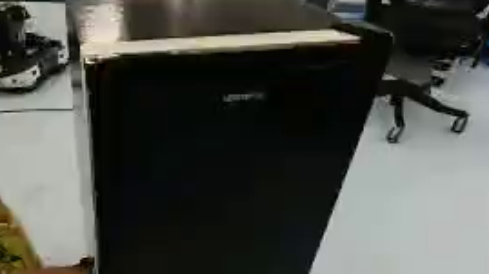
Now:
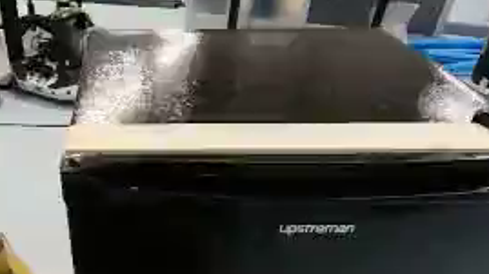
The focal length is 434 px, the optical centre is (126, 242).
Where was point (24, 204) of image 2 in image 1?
out of view
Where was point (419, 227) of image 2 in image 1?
[305, 93]
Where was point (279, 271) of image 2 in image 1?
[225, 133]
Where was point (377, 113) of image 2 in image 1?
[274, 28]
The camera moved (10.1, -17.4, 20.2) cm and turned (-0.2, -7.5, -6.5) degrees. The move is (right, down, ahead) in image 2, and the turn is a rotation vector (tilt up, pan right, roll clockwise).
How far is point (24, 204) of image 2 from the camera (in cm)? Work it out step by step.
Same point in image 1: out of view, so can't triangulate
Depth ≈ 164.1 cm
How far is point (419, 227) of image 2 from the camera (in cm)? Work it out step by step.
Same point in image 1: (305, 93)
Lens distortion: small
Without the rotation = (305, 93) rotated by (0.2, 7.5, 6.5) degrees = (393, 107)
Parallax in y = 107 − 227 = -120 px
Pixels from centre = 107 − 242 = -135 px
Depth = (focal length × move down − pixels from centre × move ahead) / parallax = (434 × (-17.4) − (-135) × 20.2) / (-120) = (-7551.6 − (-2727)) / (-120) = -4824.6 / (-120) = 40.2 cm
